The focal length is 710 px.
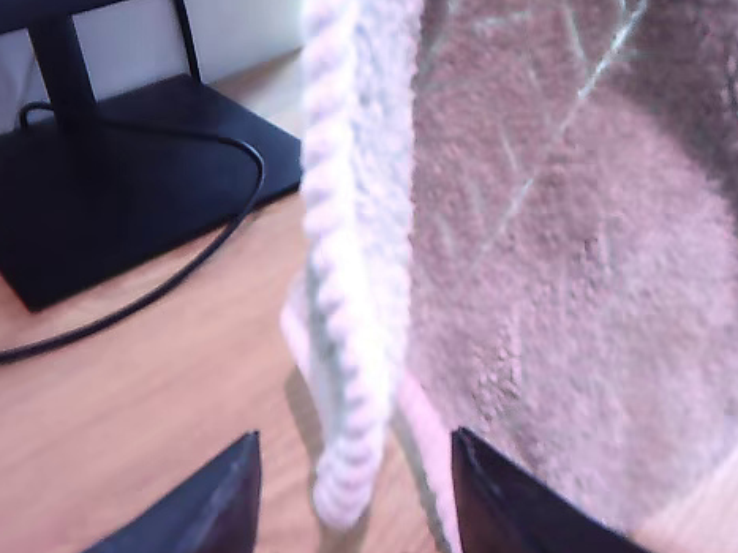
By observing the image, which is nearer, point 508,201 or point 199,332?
point 508,201

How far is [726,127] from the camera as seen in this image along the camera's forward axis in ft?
0.588

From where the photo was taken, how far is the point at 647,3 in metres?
0.178

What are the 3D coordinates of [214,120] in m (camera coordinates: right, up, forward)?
(-0.096, 0.097, 0.443)

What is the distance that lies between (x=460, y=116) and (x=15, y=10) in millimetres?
201

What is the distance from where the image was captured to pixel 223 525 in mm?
103

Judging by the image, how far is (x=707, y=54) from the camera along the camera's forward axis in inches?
6.84

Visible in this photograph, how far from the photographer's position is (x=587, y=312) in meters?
0.204

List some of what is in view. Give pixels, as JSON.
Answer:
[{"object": "looping cable", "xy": [54, 342]}]

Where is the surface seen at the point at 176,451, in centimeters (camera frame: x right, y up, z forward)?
(-6.9, -6.3, 25.1)

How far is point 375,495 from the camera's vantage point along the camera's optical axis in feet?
0.770

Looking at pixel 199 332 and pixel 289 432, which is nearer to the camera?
pixel 289 432

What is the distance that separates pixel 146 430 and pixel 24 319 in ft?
0.313

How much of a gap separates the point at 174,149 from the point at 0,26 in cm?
13.4

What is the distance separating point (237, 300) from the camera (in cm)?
31.8

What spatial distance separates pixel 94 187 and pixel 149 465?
19.4cm

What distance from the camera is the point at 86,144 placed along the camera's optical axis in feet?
1.382
